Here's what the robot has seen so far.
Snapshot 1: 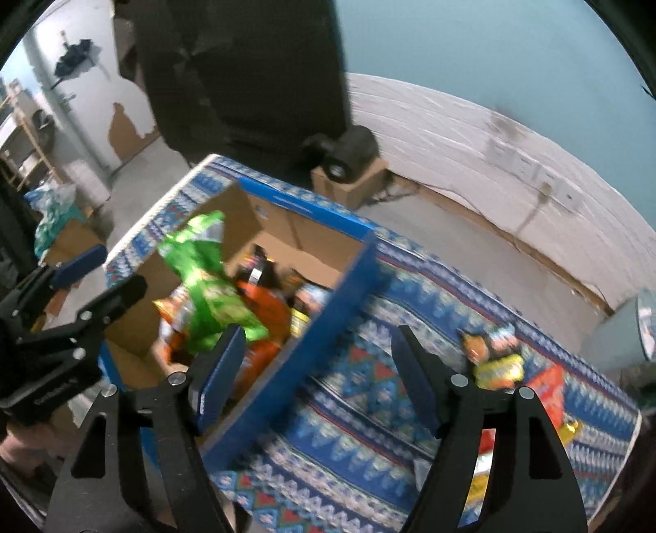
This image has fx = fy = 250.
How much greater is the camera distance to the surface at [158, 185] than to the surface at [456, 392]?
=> approx. 127.1 cm
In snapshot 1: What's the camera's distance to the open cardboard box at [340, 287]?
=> approx. 21.3 cm
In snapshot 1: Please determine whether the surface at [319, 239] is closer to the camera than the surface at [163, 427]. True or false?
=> false
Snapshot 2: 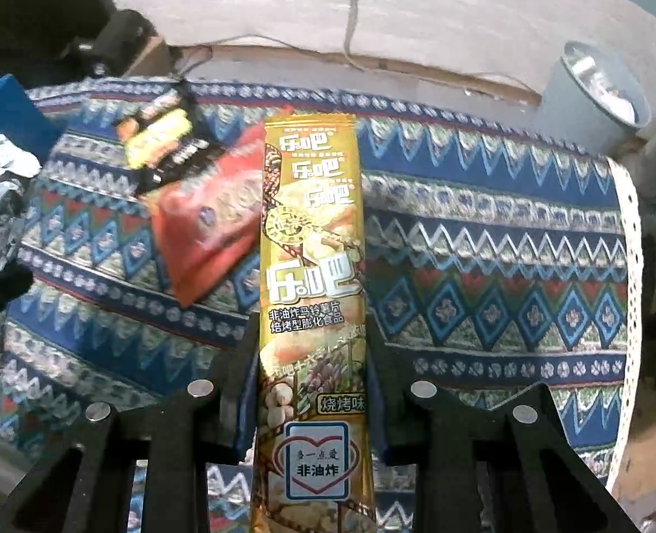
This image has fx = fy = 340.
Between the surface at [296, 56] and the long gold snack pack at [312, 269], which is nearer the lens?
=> the long gold snack pack at [312, 269]
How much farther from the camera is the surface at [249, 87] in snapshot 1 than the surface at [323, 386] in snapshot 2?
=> 40.9 cm
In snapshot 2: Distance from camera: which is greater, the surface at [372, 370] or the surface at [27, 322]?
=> the surface at [27, 322]
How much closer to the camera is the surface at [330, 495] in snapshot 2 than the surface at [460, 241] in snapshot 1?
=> 67.7 cm
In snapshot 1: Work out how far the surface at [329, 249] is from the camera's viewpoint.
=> approx. 31.5 cm
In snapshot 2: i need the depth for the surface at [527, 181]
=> approx. 24.9 cm
